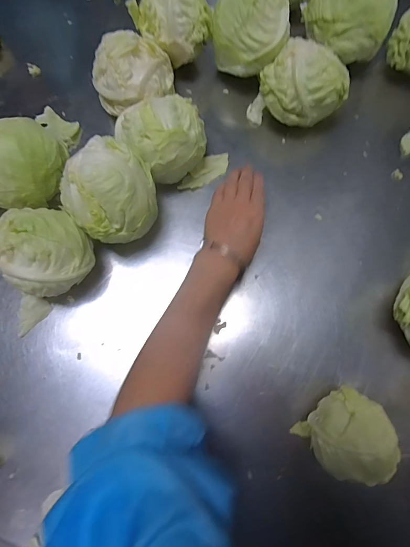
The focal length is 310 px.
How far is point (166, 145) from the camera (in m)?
0.391
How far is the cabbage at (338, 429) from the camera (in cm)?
35.5
